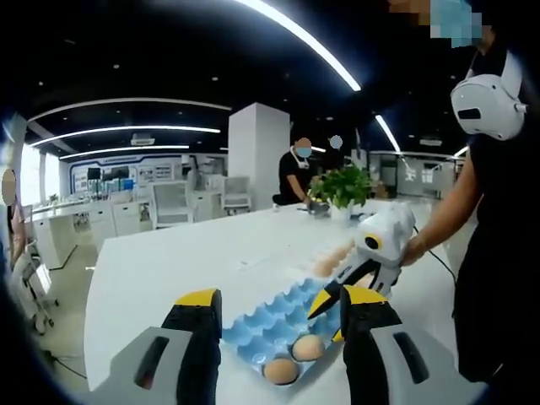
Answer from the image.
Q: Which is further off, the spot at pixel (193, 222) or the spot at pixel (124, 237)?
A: The spot at pixel (193, 222).
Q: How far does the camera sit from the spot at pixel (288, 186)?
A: Its depth is about 190.5 centimetres.
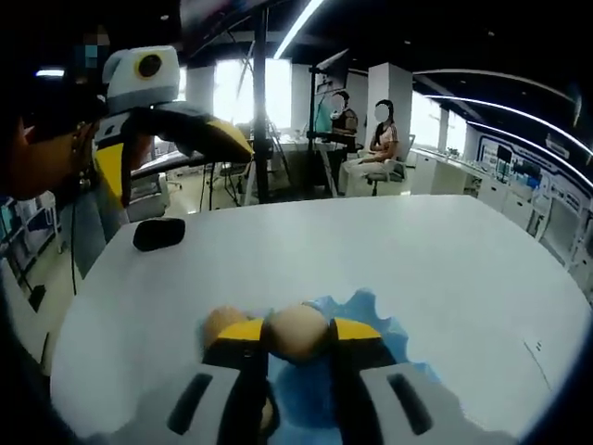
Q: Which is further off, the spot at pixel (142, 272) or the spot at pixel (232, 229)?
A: The spot at pixel (232, 229).
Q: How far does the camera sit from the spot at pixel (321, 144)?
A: Its depth is about 169.8 centimetres.
